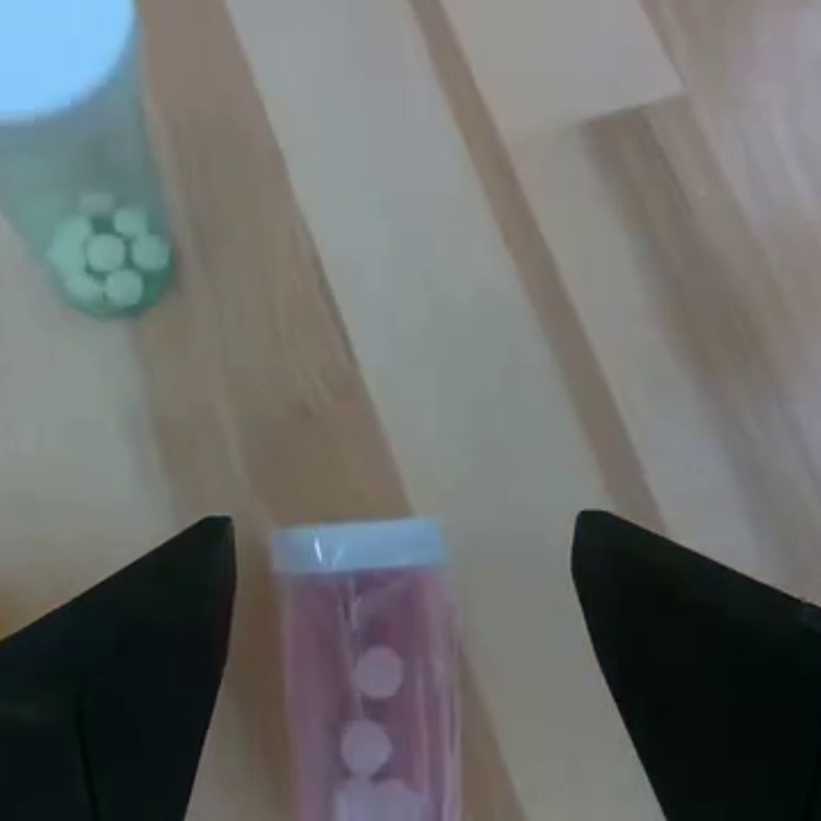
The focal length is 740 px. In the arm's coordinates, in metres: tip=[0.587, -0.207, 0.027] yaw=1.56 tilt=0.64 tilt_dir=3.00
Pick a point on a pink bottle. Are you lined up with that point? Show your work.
Pink bottle: at (368, 683)
Where the gripper would land, going straight down: (387, 555)
Gap right in the picture ≈ -0.003 m
Gap up in the picture ≈ -0.020 m
Picture right, in the arm's axes = (cos(yaw), sin(yaw)) = (cos(1.56), sin(1.56)) = (0.011, 1.000)
Picture up, in the arm's axes = (-sin(yaw), cos(yaw)) = (-1.000, 0.011)
Move = gap right · picture right + gap up · picture up = -0.003 · (0.011, 1.000) + (-0.020) · (-1.000, 0.011) = (0.020, -0.003) m
New position = tip + move = (0.587, -0.207) + (0.020, -0.003) = (0.607, -0.210) m
Distance to move = √(0.020² + (-0.003)²) = 0.02022 m
Lined up (within 0.02 m)? 0.02022 ≥ 0.02, so no
